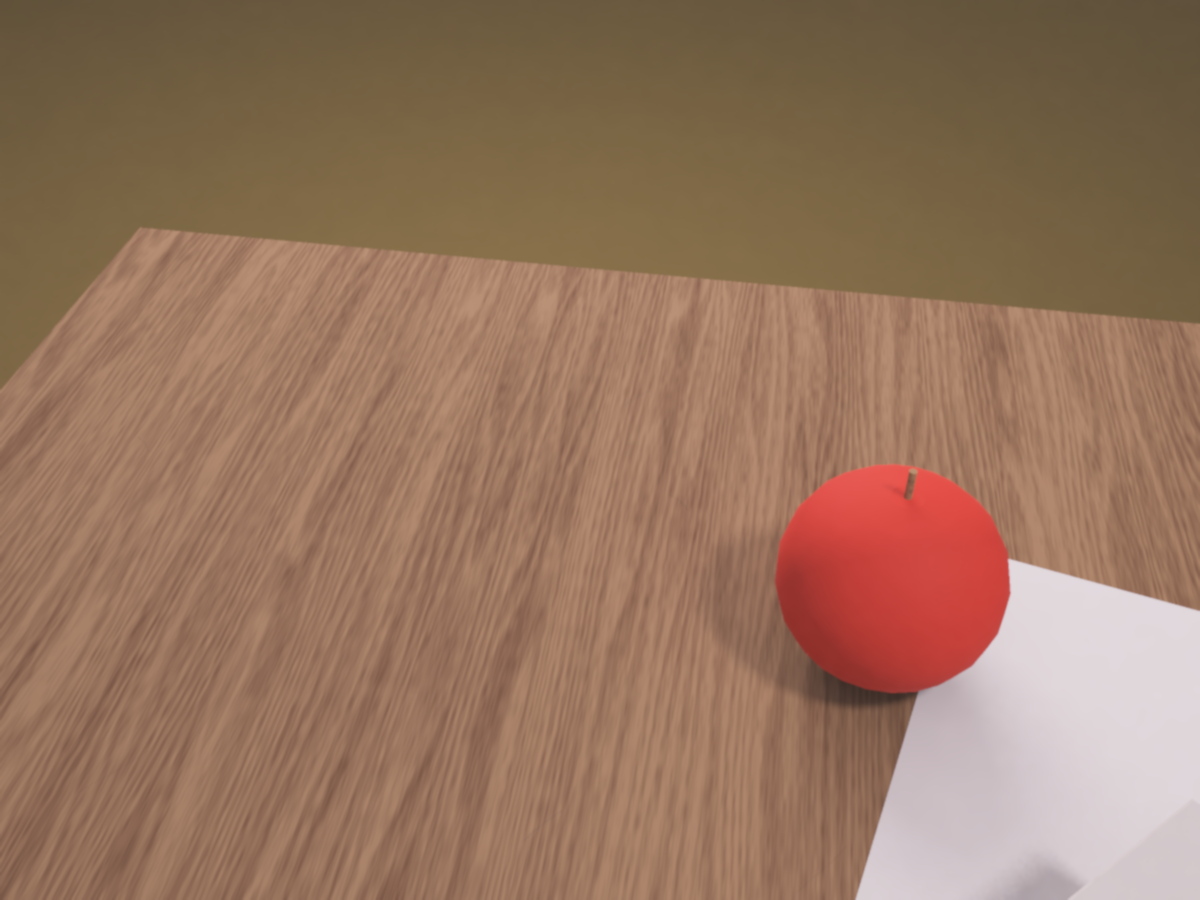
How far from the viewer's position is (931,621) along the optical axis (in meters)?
0.38

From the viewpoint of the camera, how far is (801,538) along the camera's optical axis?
0.40 meters

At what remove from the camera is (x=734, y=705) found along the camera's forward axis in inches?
16.47

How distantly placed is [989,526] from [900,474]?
0.03m

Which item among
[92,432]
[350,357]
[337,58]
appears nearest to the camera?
[92,432]

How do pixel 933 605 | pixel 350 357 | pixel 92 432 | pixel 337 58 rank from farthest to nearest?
pixel 337 58 > pixel 350 357 > pixel 92 432 > pixel 933 605

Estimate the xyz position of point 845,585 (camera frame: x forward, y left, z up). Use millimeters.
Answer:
(387, -72, -40)

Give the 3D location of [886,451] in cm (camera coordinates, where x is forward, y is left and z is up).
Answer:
(52.0, -11.3, -0.1)

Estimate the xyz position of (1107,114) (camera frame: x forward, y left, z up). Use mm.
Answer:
(2295, -881, 582)

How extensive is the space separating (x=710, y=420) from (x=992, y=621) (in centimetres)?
17.0

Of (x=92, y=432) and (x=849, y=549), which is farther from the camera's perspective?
(x=92, y=432)

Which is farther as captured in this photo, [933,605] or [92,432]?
[92,432]

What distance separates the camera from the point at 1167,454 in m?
0.52

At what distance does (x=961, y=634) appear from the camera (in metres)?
0.39

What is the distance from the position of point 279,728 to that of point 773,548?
0.597 ft

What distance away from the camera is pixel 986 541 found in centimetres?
39.3

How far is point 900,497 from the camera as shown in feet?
1.30

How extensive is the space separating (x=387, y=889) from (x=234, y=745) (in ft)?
0.24

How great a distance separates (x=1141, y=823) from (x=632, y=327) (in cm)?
29.6

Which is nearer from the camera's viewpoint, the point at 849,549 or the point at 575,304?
the point at 849,549

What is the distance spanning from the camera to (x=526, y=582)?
1.509 ft

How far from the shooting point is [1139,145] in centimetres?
220.1

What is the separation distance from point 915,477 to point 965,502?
0.073ft
